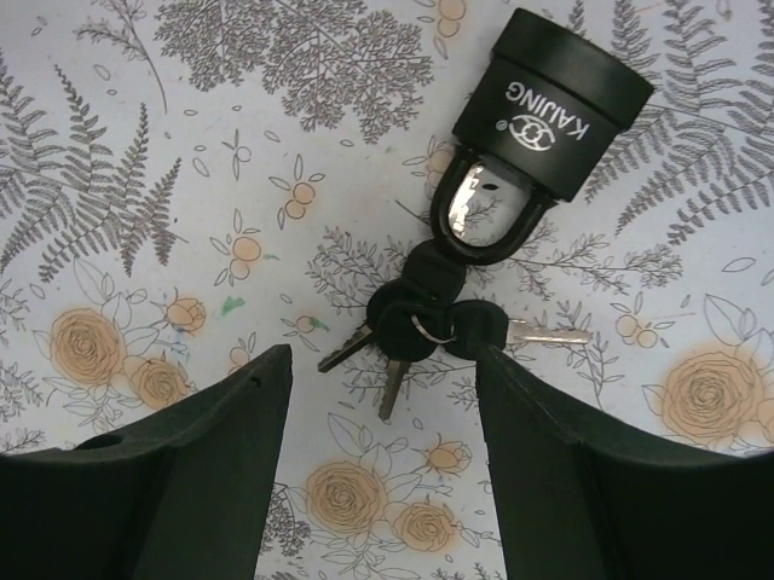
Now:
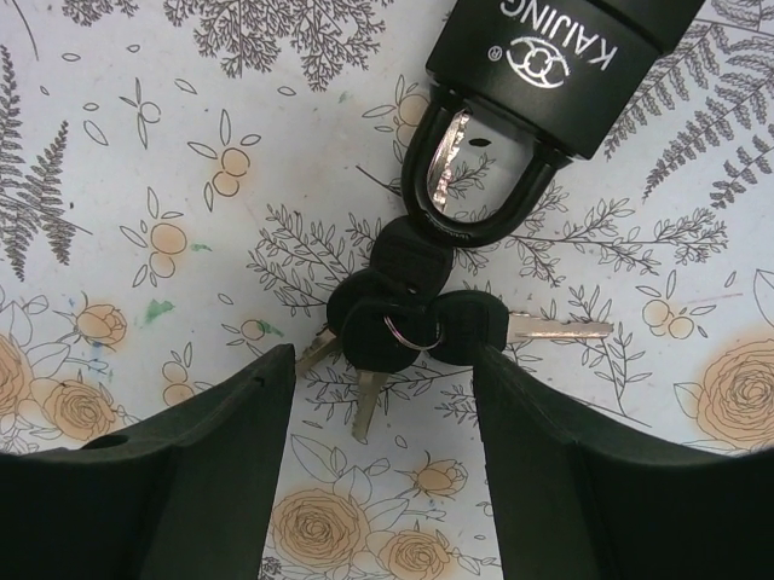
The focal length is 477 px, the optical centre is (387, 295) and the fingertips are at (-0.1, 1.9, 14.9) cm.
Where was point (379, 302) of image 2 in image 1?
[407, 303]
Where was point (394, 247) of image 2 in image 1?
[421, 262]
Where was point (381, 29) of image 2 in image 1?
[420, 102]
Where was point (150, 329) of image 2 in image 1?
[224, 320]
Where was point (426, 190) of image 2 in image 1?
[448, 220]
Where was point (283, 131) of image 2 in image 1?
[342, 172]
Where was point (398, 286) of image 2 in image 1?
[423, 292]
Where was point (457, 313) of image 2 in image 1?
[468, 317]
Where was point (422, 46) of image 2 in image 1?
[450, 116]
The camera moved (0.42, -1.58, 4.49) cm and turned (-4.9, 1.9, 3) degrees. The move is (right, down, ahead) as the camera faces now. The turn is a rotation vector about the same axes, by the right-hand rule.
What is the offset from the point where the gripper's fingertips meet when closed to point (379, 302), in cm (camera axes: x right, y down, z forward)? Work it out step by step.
Match in image 1: (407, 303)
Lens distortion: small
With the camera's turn undone = (407, 303) rotated by (4.9, -1.9, -3) degrees = (391, 262)
Shift in y = 262 - 302 = -40 px
Pixels from centre = 262 - 295 = -33 px
Depth = (focal length * move down - pixels from centre * move ahead) / shift = (477 * (-1.58) - (-33) * 4.49) / (-40) = (-753.66 - (-148.17)) / (-40) = -605.49 / (-40) = 15.1 cm
Right of the camera = (x - centre x) * depth / focal length = (379 - 387) * 15.1 / 477 = -0.3 cm
Down from the camera = (y - centre y) * depth / focal length = (302 - 295) * 15.1 / 477 = 0.2 cm
From the fingertips = (right, down, depth) - fingertips = (-0.3, 0.2, 15.1) - (-0.1, 1.9, 14.9) = (-0.2, -1.7, 0.2) cm
If I closed now, would that point be between the fingertips? maybe
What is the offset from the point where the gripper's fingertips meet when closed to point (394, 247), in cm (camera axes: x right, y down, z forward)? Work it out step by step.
Match in image 1: (421, 262)
Lens distortion: small
With the camera's turn undone = (421, 262) rotated by (4.9, -1.9, -3) degrees = (403, 219)
Shift in y = 219 - 247 = -28 px
Pixels from centre = 219 - 295 = -76 px
Depth = (focal length * move down - pixels from centre * move ahead) / shift = (477 * (-1.58) - (-76) * 4.49) / (-28) = (-753.66 - (-341.24)) / (-28) = -412.42 / (-28) = 14.7 cm
Right of the camera = (x - centre x) * depth / focal length = (394 - 387) * 14.7 / 477 = 0.2 cm
Down from the camera = (y - centre y) * depth / focal length = (247 - 295) * 14.7 / 477 = -1.5 cm
From the fingertips = (right, down, depth) - fingertips = (0.2, -1.5, 14.7) - (-0.1, 1.9, 14.9) = (0.3, -3.4, -0.2) cm
If I closed now, would that point be between the fingertips? no
